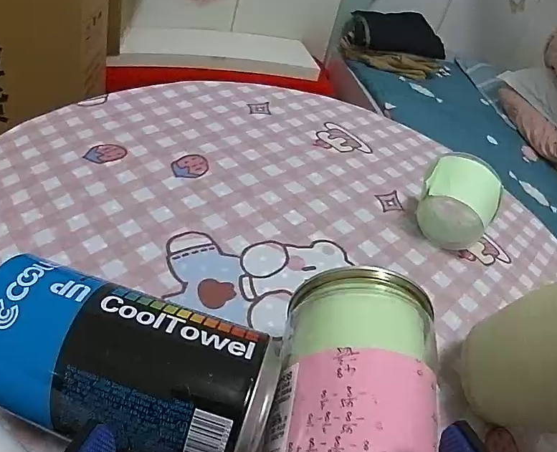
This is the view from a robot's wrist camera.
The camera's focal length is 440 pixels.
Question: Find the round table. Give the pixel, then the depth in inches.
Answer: x=148, y=187, 11.6 in

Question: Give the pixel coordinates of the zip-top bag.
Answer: Zip-top bag not visible.

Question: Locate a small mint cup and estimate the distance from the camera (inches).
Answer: x=459, y=198, 11.0 in

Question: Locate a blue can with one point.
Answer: x=112, y=373

